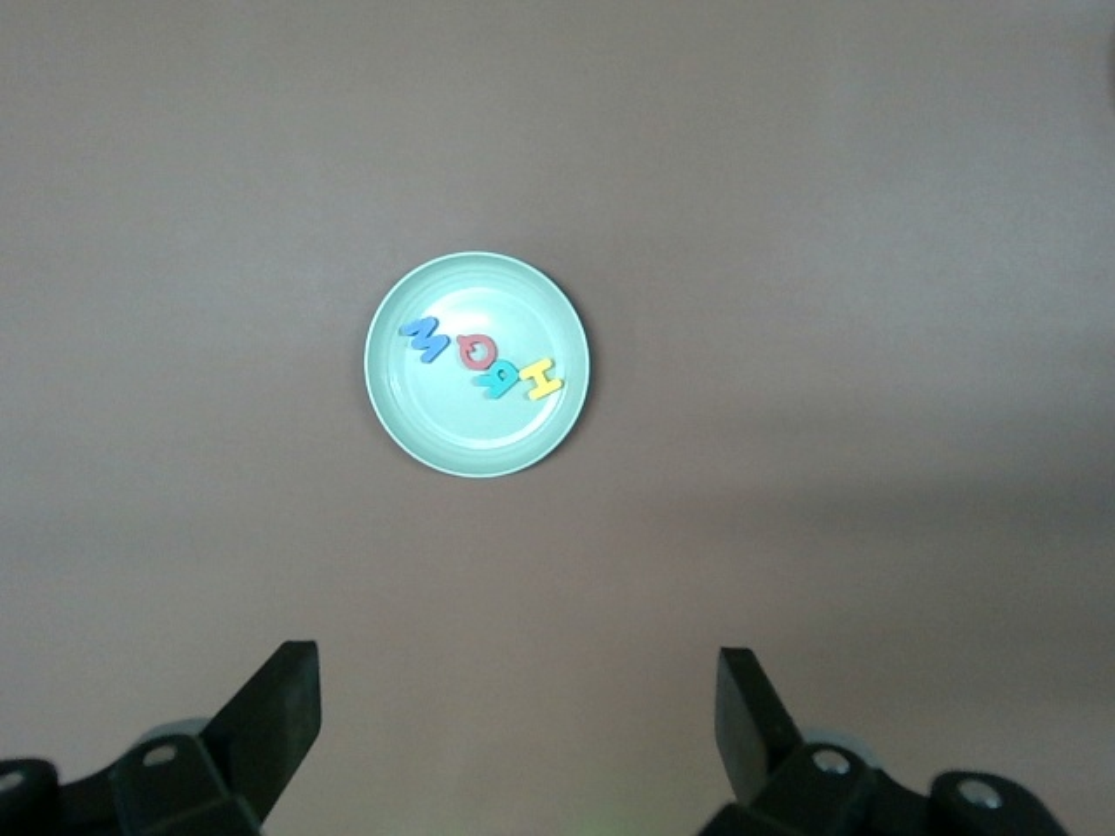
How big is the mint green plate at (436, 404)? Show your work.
True size ≈ 19.9 cm
Edges: (476, 253), (476, 476)
Size in the image = 476 - 253 = 223 px
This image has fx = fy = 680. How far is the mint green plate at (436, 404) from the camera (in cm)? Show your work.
Depth = focal length × true size / size in the image = 680 × 19.9 / 223 = 60.7 cm
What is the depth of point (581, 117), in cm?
59.1
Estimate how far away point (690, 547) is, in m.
0.641
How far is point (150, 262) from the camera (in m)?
0.612
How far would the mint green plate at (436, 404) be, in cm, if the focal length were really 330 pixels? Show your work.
Depth = focal length × true size / size in the image = 330 × 19.9 / 223 = 29.4 cm
